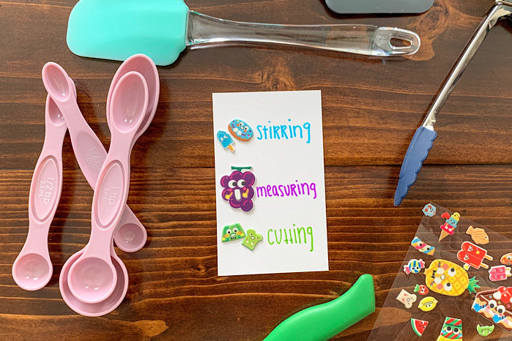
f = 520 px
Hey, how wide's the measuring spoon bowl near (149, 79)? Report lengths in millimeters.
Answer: It's about 35 mm across.
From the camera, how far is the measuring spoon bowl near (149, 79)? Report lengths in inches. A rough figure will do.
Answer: I'd say 14 in.
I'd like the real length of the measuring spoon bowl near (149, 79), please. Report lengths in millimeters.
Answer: I'd put the measuring spoon bowl near (149, 79) at 55 mm.
